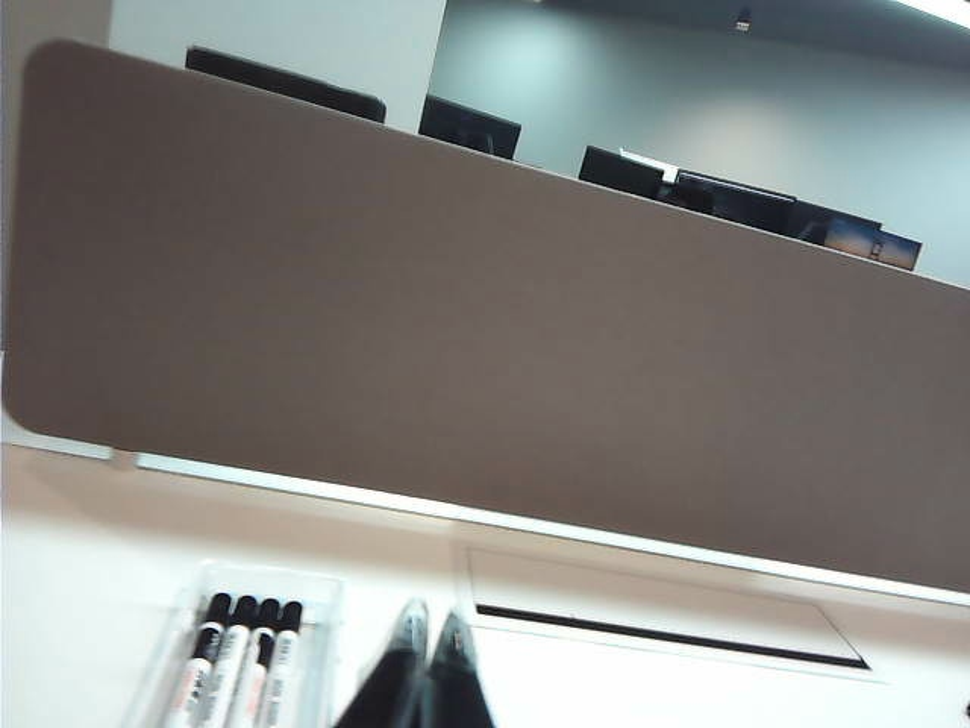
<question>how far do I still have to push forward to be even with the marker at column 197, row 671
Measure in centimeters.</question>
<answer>About 20.0 cm along the axis.</answer>
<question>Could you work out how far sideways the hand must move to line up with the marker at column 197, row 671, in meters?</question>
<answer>0.168 m to the left to line up with the marker at column 197, row 671.</answer>
